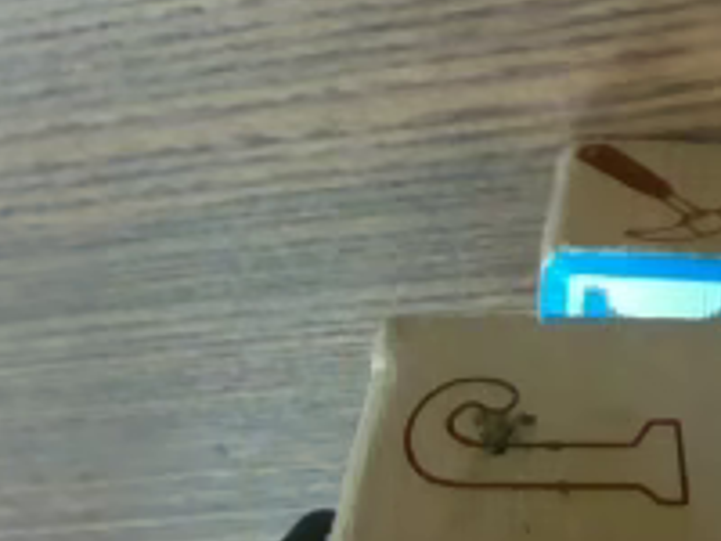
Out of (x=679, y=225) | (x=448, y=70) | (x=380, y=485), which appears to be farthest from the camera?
(x=448, y=70)

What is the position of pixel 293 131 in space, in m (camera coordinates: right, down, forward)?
(-0.008, -0.019, 0.161)

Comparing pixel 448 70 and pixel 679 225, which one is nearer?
pixel 679 225

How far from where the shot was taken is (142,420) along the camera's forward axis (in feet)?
0.64

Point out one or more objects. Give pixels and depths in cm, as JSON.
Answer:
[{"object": "pale wooden red-bordered cube", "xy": [556, 463], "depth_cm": 8.1}, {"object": "blue-faced wooden cube", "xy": [683, 283], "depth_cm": 12.4}]

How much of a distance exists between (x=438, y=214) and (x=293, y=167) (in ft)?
0.07

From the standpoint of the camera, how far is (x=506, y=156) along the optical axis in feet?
0.51

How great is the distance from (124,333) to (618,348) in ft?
0.36

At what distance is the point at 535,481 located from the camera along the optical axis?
0.264 feet

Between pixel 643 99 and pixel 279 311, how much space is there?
0.06 m

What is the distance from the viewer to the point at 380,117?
0.16m

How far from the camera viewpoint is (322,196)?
166 mm

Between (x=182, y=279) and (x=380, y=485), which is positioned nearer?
(x=380, y=485)

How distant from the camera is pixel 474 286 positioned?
6.58 inches

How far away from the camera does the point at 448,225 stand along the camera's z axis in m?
0.16

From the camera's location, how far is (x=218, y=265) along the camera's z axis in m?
0.18

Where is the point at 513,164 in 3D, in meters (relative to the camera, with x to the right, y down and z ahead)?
(0.021, -0.014, 0.156)

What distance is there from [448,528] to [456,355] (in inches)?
0.64
